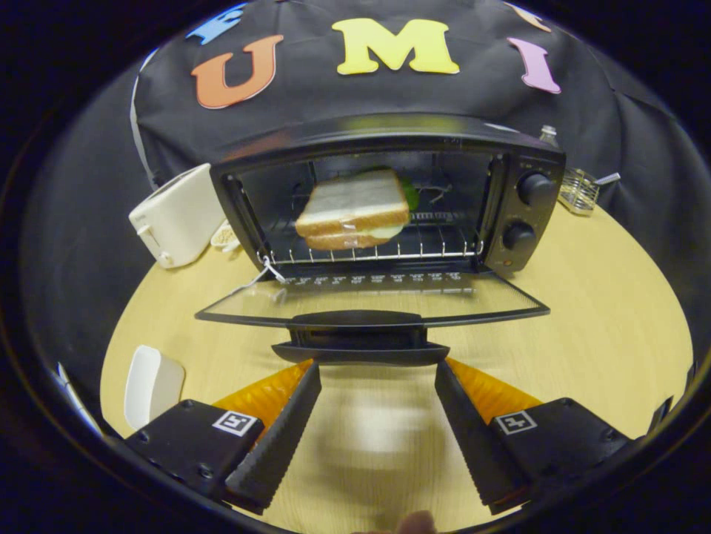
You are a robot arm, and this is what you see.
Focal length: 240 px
Please report how much more distance separates the camera from pixel x=505, y=267 than from pixel x=295, y=407. Measure in inches. Tell me briefly. -> 5.4 inches.
Please report how much more distance separates the camera from pixel x=575, y=254 than from the black toaster oven near x=529, y=215. Measure in inches. Tell me briefly. -> 3.7 inches.
What's the range from the camera to pixel x=435, y=419? Measure in inches. Tell me briefly. -> Estimated at 6.2 inches.
What is the direct line distance between pixel x=513, y=382 and the black toaster oven near x=529, y=215? Measure in inches. Tell me briefly. -> Roughly 7.3 inches.
